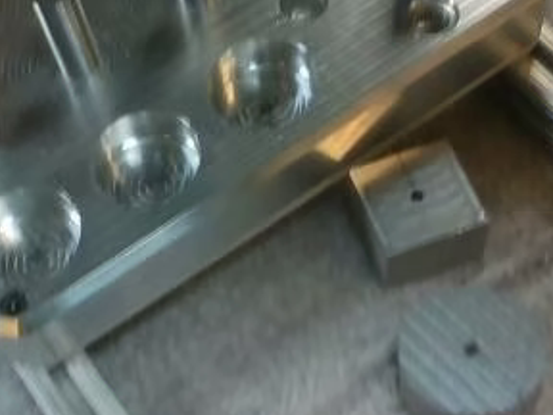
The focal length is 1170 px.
Depth reading at the fixture located at 185,85 in centimetres?
Around 43.8 cm.

The spot at pixel 390,150 from the spot at pixel 454,239, distance in centimetres?
Around 5.3 cm.

Between the fixture located at 185,85 and the grey square block located at 419,208, how far is it in centimetres?
Around 9.8 cm.

The grey square block located at 419,208 — depth in centimetres?
Around 43.6 cm.

How far from the camera would you say the spot at pixel 454,239 is in centimetres?
Around 43.2 cm.

please estimate depth for the spot at pixel 2,148
Give it in centimetres.
Around 43.1 cm.

Is the spot at pixel 390,150 at less than 32 cm from the camera? Answer yes or no.
No.

